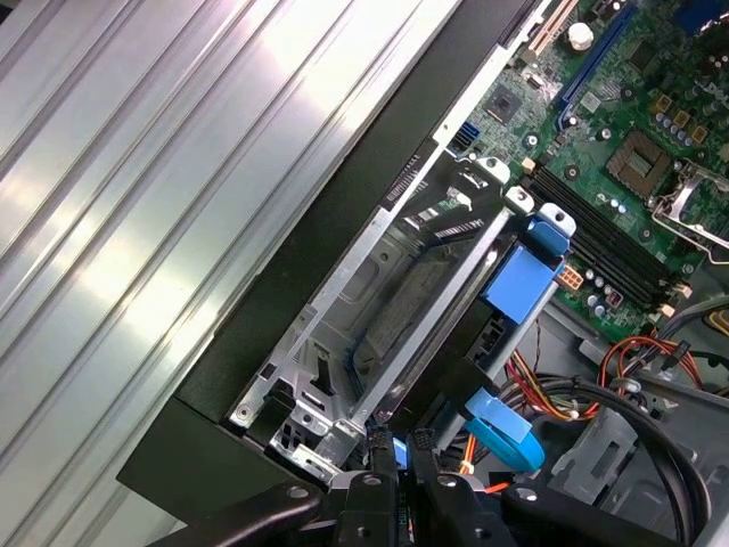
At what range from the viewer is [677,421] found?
0.283m

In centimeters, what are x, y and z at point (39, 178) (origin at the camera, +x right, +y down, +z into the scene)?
(-22.6, -7.0, 30.9)

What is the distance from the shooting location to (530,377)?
0.274m

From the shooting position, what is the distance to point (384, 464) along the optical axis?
0.422ft

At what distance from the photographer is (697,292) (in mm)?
362

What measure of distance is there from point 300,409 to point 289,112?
0.235 metres

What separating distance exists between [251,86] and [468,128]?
161 mm

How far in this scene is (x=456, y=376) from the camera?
0.184 meters

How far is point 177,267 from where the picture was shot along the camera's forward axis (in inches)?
12.74

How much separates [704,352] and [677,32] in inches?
9.98

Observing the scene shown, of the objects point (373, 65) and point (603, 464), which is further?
point (373, 65)

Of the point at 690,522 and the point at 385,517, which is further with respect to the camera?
the point at 690,522

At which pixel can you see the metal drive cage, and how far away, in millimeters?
(440, 296), 185 millimeters

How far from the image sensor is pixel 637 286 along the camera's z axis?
339 millimetres

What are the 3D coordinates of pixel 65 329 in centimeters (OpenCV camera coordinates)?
(-21.1, 3.6, 31.5)

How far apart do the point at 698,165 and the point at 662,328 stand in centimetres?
13.0

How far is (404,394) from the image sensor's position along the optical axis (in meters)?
0.186
